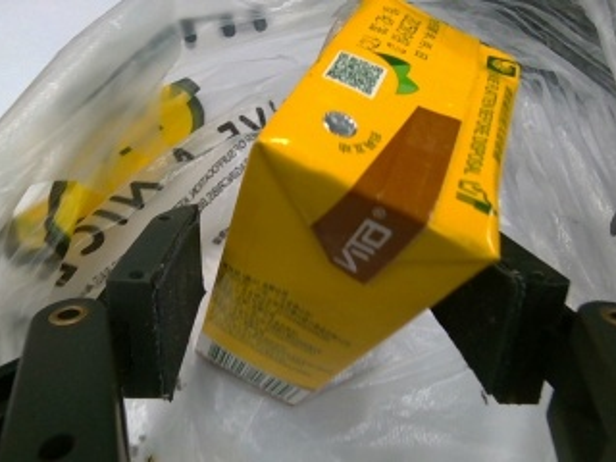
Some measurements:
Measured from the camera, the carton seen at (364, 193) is 6.3 centimeters away.
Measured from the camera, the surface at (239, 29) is 24.6 centimeters away.
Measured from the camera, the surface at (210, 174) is 15.2 centimeters away.
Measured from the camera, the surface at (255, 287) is 9.3 centimeters away.
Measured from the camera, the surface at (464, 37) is 9.6 centimeters away.
